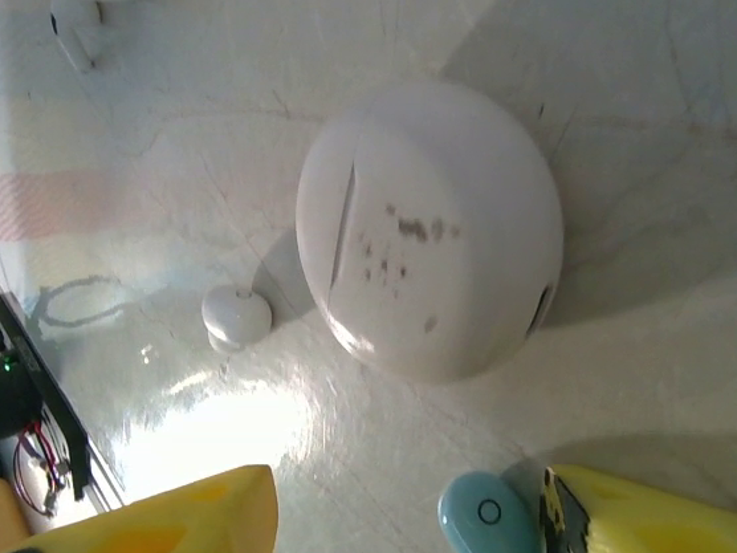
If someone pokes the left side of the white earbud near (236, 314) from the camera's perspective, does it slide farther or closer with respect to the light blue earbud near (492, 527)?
closer

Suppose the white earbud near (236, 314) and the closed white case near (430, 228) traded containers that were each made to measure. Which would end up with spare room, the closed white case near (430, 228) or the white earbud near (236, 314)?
the white earbud

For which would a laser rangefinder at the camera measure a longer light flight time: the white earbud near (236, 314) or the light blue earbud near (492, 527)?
the white earbud

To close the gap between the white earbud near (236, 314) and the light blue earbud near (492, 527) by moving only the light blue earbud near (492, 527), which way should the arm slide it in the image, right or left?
left

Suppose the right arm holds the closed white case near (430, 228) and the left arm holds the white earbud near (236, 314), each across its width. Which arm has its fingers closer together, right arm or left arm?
left arm

